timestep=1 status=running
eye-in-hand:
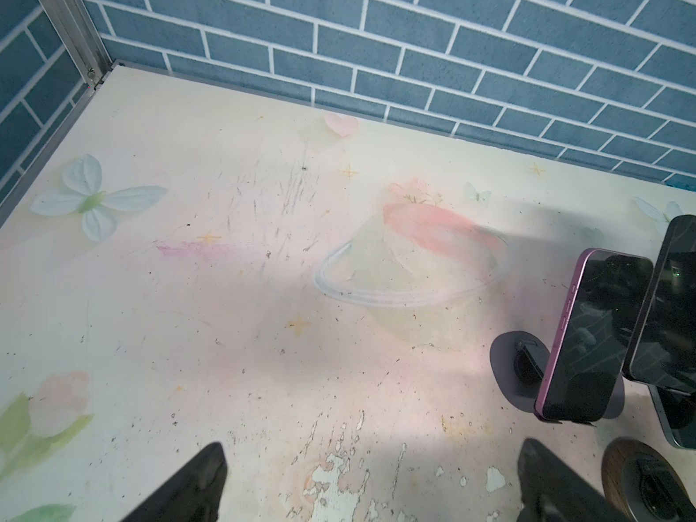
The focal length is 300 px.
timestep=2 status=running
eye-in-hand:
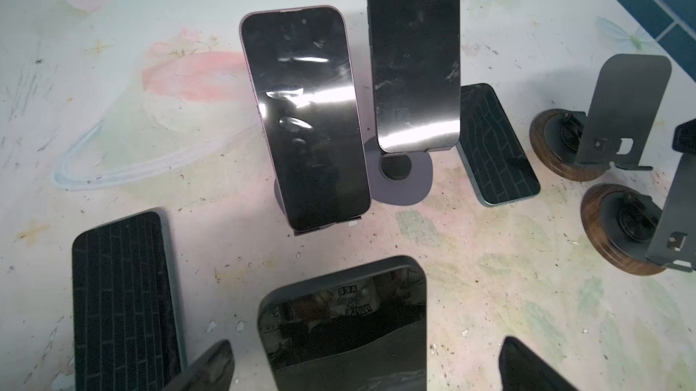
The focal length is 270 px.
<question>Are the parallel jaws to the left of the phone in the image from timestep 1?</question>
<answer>yes</answer>
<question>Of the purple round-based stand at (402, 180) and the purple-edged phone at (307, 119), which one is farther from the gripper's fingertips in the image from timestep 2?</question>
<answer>the purple round-based stand</answer>
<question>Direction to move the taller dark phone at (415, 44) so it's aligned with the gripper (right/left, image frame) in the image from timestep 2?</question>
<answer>left</answer>
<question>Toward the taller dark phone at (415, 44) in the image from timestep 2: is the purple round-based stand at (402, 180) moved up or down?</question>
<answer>up</answer>
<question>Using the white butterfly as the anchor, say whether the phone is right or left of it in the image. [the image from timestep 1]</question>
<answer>right</answer>
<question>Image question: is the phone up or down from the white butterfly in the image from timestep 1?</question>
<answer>down</answer>
